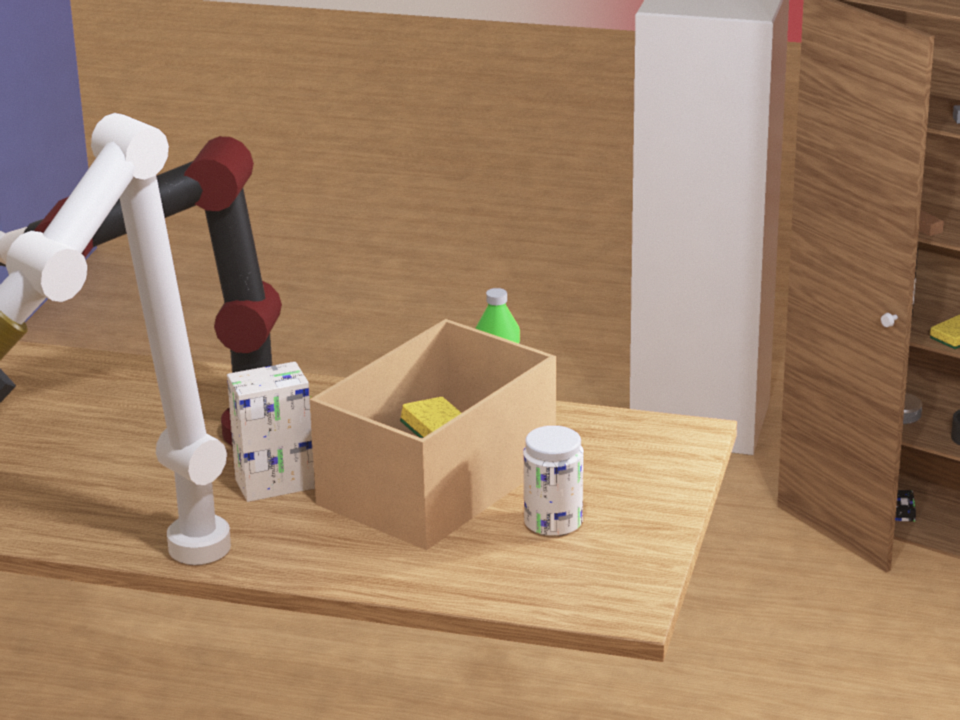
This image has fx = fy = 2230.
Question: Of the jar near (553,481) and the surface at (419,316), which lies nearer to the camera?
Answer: The jar near (553,481).

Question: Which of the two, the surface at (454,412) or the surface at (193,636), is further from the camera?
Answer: The surface at (193,636).

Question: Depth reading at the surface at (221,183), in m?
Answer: 3.09 m.

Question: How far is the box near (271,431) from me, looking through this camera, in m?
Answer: 3.12 m.

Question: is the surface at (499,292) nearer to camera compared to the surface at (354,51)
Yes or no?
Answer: Yes.

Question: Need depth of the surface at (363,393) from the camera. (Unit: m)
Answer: 3.15 m.

